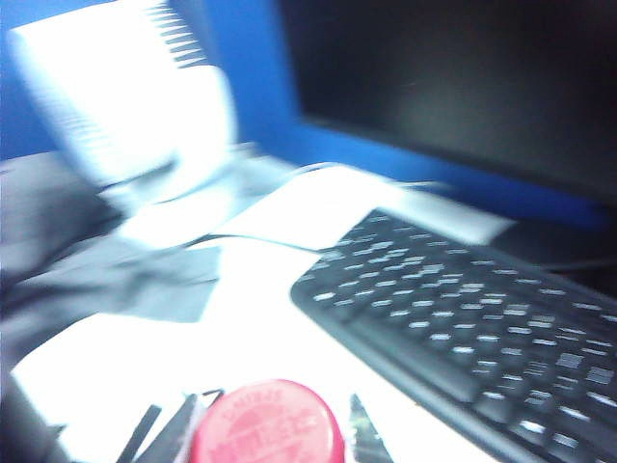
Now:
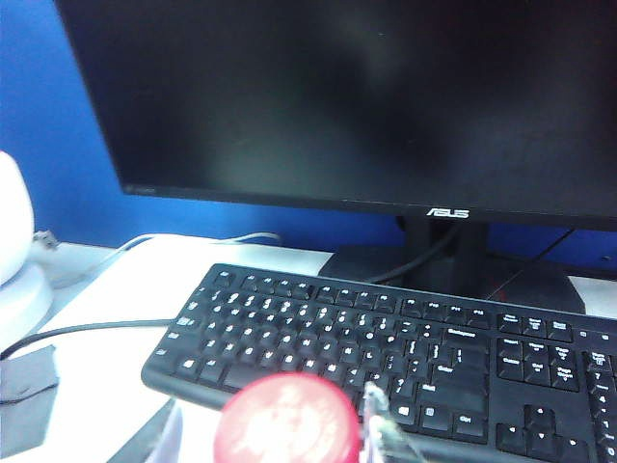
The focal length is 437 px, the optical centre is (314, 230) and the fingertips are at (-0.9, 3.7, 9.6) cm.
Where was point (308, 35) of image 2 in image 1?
out of view
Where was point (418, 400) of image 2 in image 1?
[556, 423]
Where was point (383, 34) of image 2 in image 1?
out of view
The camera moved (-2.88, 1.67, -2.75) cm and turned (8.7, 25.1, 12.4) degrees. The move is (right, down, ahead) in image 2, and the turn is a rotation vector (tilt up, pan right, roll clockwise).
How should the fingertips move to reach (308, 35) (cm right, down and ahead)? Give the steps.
Match in image 1: out of view, so can't triangulate
Depth ≈ 29.7 cm
Right of the camera = (x - centre x) × depth / focal length = (308 - 314) × 29.7 / 437 = -0.4 cm
Down from the camera = (y - centre y) × depth / focal length = (35 - 230) × 29.7 / 437 = -13.3 cm
Offset = (right, down, depth) - fingertips = (-0.4, -13.3, 29.7) - (-0.9, 3.7, 9.6) = (0.5, -17.0, 20.1) cm
Between the fingers? no
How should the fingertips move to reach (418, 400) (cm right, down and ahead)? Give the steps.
Match in image 1: (556, 423)
Lens distortion: small
Corrected for the turn = (556, 423) rotated by (-8.7, -25.1, -12.4) degrees = (391, 439)
Parallax in y = 439 - 400 = 39 px
Pixels from centre = 439 - 230 = 209 px
Depth = (focal length × move down - pixels from centre × move ahead) / parallax = (437 × 1.67 - 209 × (-2.75)) / 39 = (729.79 - (-574.75)) / 39 = 1304.54 / 39 = 33.4 cm
Right of the camera = (x - centre x) × depth / focal length = (418 - 314) × 33.4 / 437 = 7.9 cm
Down from the camera = (y - centre y) × depth / focal length = (400 - 230) × 33.4 / 437 = 13.0 cm
Offset = (right, down, depth) - fingertips = (7.9, 13.0, 33.4) - (-0.9, 3.7, 9.6) = (8.8, 9.3, 23.8) cm
Between the fingers? no
